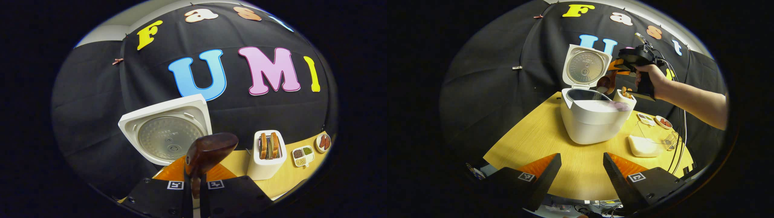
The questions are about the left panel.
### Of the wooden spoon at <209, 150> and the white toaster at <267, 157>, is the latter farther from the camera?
yes

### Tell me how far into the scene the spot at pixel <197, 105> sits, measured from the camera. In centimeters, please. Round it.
Along the camera's viewing axis, the spot at pixel <197, 105> is 20 cm out.

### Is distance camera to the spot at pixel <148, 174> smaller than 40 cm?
no

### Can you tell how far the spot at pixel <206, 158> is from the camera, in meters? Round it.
The spot at pixel <206, 158> lies at roughly 0.06 m from the camera.

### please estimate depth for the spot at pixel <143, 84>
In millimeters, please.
Looking through the camera, the spot at pixel <143, 84> is about 640 mm away.

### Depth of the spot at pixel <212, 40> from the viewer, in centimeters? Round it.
The distance between the lens and the spot at pixel <212, 40> is 40 cm.

